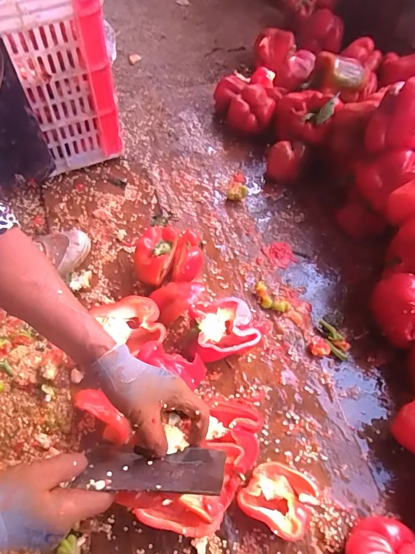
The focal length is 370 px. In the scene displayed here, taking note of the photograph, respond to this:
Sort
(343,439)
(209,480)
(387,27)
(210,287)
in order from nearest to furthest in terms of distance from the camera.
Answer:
(209,480) → (343,439) → (210,287) → (387,27)

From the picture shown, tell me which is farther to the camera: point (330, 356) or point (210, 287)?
point (210, 287)

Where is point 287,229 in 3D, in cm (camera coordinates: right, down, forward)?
(14.8, -8.4, 75.2)

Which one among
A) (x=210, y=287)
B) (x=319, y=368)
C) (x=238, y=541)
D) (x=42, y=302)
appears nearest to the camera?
(x=42, y=302)

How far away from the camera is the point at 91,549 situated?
0.414 metres

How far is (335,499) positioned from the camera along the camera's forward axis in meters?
0.478

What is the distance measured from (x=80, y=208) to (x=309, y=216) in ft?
1.493

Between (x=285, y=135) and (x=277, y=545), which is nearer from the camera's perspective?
(x=277, y=545)

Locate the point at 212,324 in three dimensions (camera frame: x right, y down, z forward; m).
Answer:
(0.006, 0.074, 0.558)

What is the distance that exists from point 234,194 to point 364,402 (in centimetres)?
44.4

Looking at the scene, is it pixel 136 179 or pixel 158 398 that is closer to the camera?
pixel 158 398

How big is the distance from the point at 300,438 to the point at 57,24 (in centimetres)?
70.3

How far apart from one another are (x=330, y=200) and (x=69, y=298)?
22.31 inches

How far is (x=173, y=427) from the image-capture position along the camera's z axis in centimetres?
38.9

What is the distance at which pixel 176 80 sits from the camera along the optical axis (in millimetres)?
1042

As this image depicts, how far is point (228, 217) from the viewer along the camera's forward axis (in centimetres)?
75.0

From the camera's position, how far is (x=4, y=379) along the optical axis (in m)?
0.526

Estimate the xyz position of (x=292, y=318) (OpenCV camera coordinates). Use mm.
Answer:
(137, 73, 630)

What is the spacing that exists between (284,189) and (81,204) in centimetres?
40.9

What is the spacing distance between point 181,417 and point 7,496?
19.3cm

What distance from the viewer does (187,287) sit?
0.602 m

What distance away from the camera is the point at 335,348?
59.7cm

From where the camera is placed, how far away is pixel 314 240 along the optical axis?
2.407 ft
